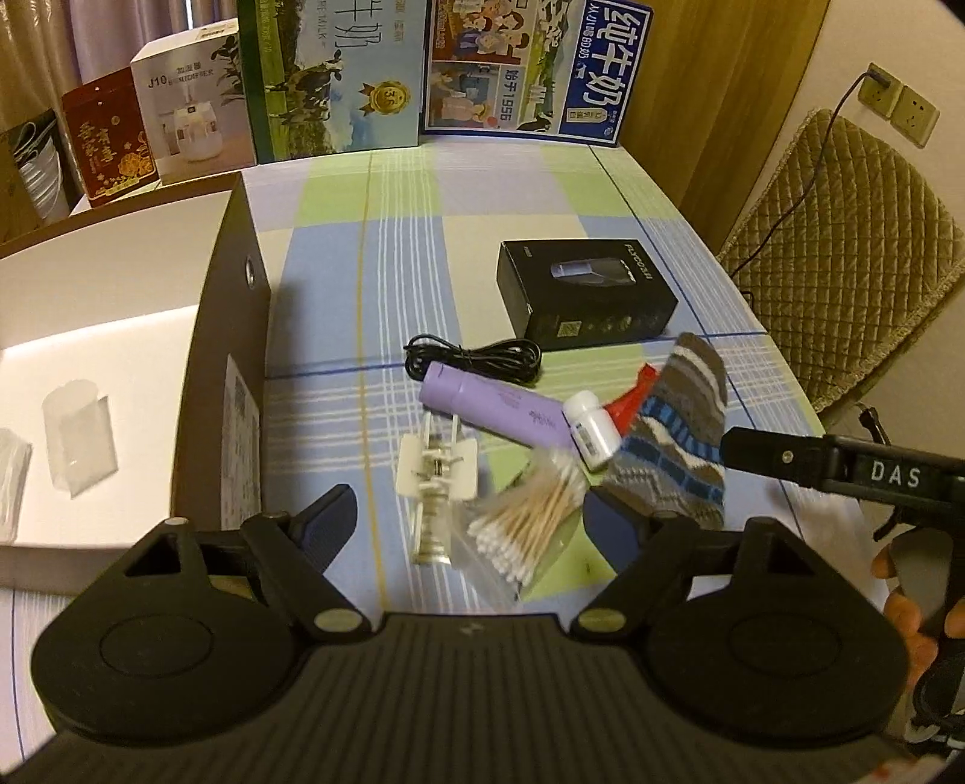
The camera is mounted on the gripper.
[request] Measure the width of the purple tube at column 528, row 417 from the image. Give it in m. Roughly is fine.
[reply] around 0.03m
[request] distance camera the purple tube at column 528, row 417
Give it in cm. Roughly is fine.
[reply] around 28cm
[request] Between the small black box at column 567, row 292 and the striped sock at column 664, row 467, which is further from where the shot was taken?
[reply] the small black box
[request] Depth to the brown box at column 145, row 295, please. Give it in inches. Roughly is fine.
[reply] around 12in
